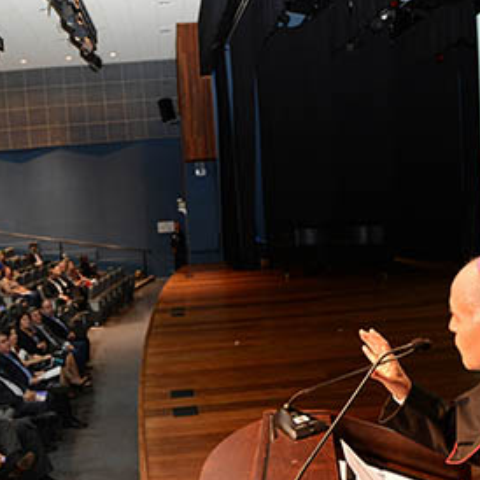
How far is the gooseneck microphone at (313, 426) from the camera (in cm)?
172.5
